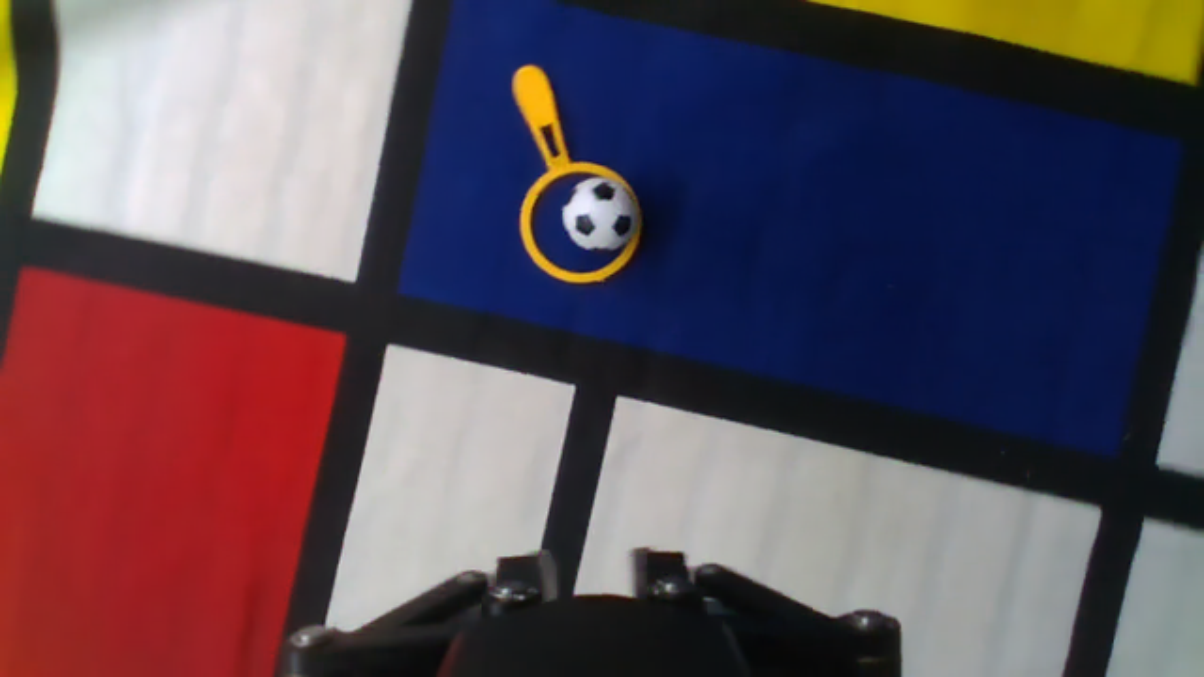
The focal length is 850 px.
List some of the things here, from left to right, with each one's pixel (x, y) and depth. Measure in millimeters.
1. yellow plastic magnifying glass: [533, 93]; 426 mm
2. small soccer ball: [599, 215]; 394 mm

